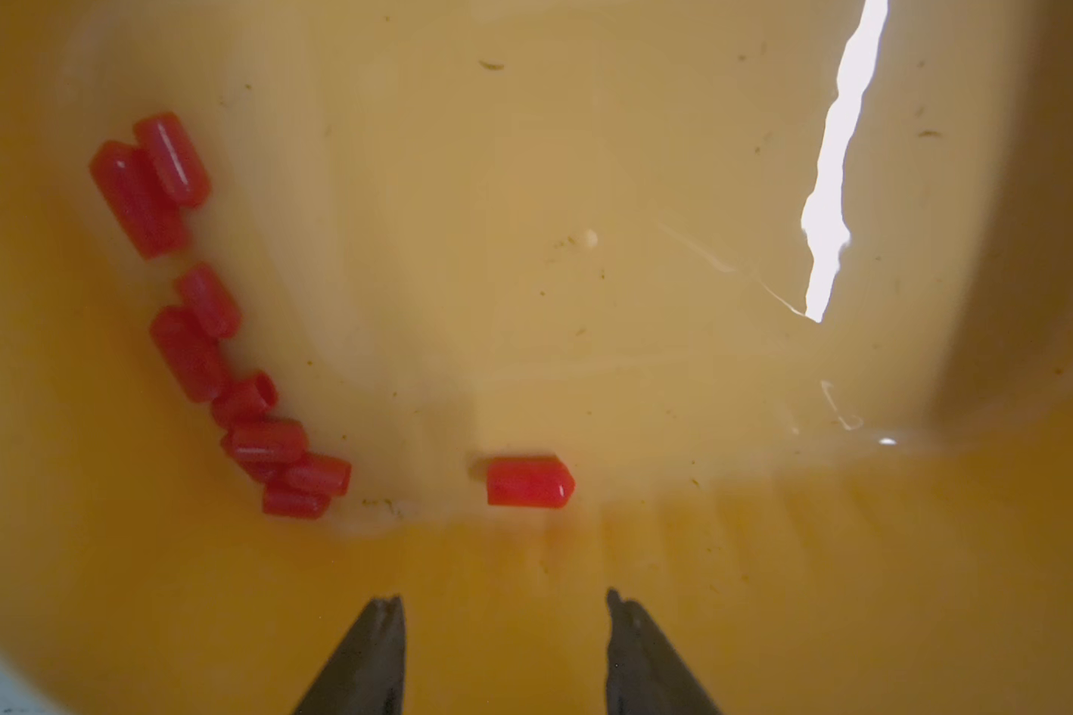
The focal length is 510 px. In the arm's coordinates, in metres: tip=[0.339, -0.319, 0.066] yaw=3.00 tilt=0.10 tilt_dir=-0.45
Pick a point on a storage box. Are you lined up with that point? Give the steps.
Storage box: at (530, 81)
Going straight down, the gripper lands at: (503, 442)
Error right in the image ~ 0.005 m
Error up in the image ~ 0.085 m
Image right, in the arm's axes = (cos(yaw), sin(yaw)) = (cos(3.00), sin(3.00)) = (-0.990, 0.141)
Image up, in the arm's axes = (-sin(yaw), cos(yaw)) = (-0.141, -0.990)
Move = error right * image right + error up * image up = 0.005 * (-0.990, 0.141) + 0.085 * (-0.141, -0.990) = (-0.017, -0.083) m
Target = tip + move = (0.339, -0.319) + (-0.017, -0.083) = (0.322, -0.402) m
Length of the move = sqrt((-0.017)**2 + (-0.083)**2) = 0.085 m
Lined up (within 0.02 m)? 0.085 >= 0.02, so no
